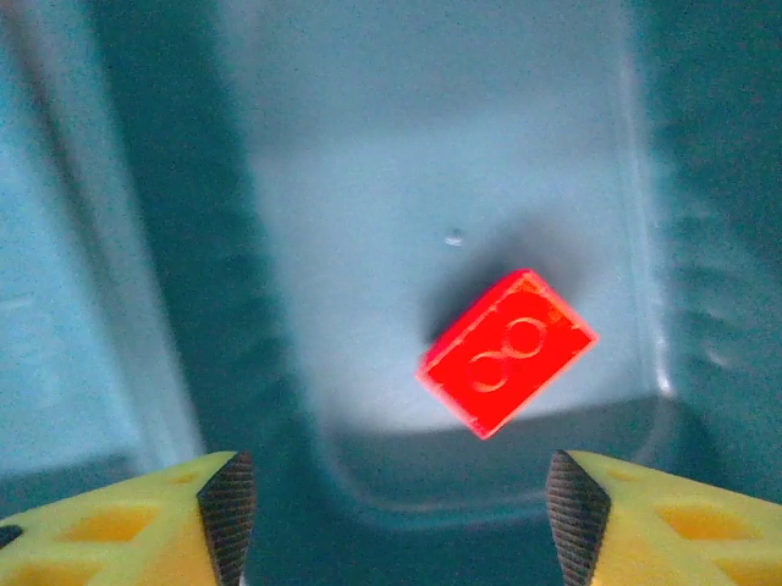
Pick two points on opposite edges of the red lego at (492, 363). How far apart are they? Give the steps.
Actual size ~ 4.9 cm
Edges: (448, 405), (561, 299)
Apparent size = sqrt((561 - 448)**2 + (405 - 299)**2) = 155 px
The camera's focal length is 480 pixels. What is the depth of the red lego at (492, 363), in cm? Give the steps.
Depth = focal length * actual size / apparent size = 480 * 4.9 / 155 = 15.2 cm
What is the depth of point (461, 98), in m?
0.16
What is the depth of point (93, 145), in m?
0.11
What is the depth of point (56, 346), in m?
0.19
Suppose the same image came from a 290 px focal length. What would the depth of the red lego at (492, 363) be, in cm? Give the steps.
Depth = focal length * actual size / apparent size = 290 * 4.9 / 155 = 9.2 cm
